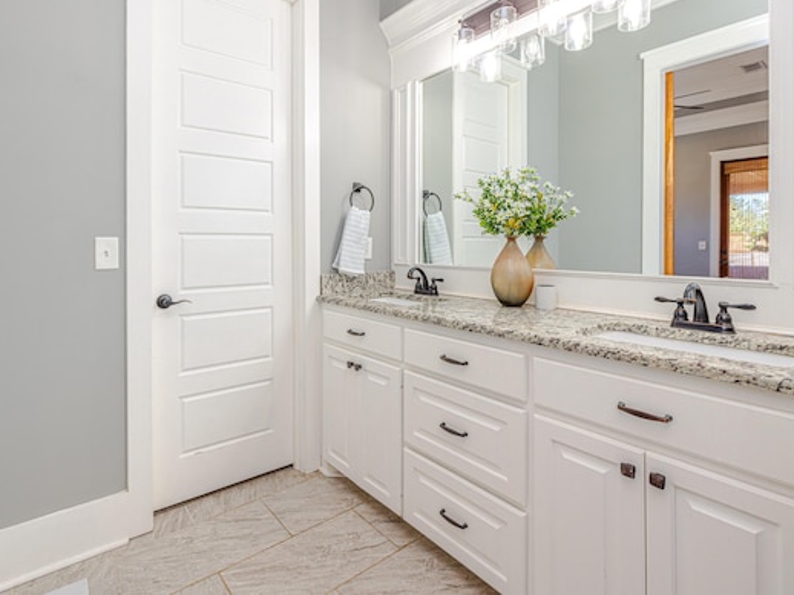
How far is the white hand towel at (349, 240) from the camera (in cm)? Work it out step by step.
Endpoints: (363, 209), (346, 274)
Physical size ≈ 35.9 cm
Size in the image = sqrt((363 - 346)^2 + (274 - 209)^2) = 67 px
Focal length ≈ 440 px
Distance from the camera = focal length * physical size / size in the image = 440 * 35.9 / 67 = 235.8 cm
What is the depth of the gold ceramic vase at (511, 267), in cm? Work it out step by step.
Endpoints: (512, 235), (511, 307)
Physical size ≈ 29.7 cm
Size in the image = sqrt((512 - 511)^2 + (307 - 235)^2) = 72 px
Distance from the camera = focal length * physical size / size in the image = 440 * 29.7 / 72 = 181.5 cm
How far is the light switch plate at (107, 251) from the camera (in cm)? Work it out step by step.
Endpoints: (106, 236), (106, 270)
Physical size ≈ 12.9 cm
Size in the image = 270 - 236 = 34 px
Distance from the camera = focal length * physical size / size in the image = 440 * 12.9 / 34 = 166.9 cm
